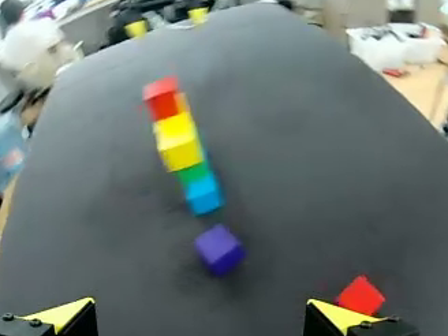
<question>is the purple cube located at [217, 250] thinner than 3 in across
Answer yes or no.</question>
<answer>yes</answer>
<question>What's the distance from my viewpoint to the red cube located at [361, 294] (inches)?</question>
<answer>~8 in</answer>
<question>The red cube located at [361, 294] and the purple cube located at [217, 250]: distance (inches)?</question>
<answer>~5 in</answer>
